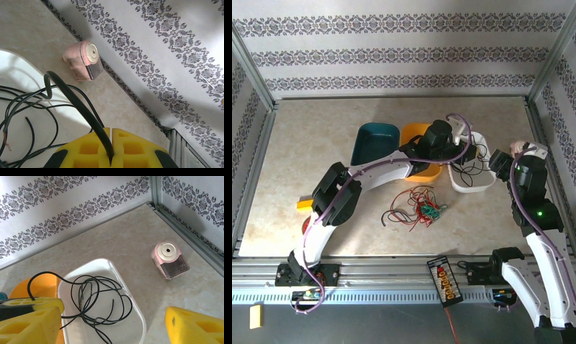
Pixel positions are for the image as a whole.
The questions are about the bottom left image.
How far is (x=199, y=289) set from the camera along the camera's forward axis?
1.055 ft

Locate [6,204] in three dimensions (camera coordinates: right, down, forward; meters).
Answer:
(-0.367, -0.196, 0.471)

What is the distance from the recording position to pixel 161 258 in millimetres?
314

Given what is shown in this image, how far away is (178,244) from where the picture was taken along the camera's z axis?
0.415 meters

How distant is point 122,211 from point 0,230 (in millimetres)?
496

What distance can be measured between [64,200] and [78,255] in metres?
0.213

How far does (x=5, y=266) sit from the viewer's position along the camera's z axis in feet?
2.059

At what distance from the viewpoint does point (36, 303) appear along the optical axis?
0.156 m

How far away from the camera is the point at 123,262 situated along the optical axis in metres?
0.435

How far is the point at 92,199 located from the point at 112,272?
317 mm

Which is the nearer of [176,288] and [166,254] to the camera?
[166,254]

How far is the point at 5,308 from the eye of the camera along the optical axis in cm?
13.5

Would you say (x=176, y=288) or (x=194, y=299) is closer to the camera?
(x=194, y=299)

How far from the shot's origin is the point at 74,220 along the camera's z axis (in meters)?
0.578

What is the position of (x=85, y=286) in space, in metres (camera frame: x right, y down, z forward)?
(-0.079, 0.075, 0.407)

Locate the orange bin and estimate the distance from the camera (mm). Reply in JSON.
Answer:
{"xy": [45, 286], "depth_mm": 453}

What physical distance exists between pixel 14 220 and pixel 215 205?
652 mm

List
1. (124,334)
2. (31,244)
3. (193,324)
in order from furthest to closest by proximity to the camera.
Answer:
1. (31,244)
2. (124,334)
3. (193,324)
